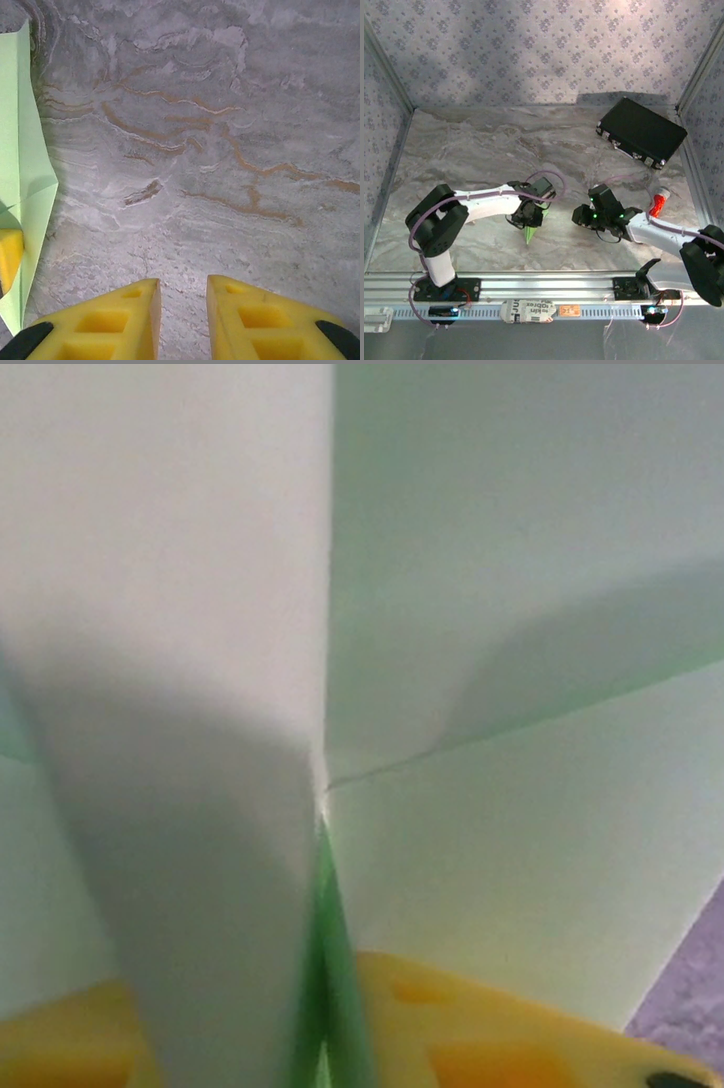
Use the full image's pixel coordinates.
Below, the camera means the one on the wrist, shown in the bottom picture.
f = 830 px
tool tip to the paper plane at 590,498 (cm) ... 6.2
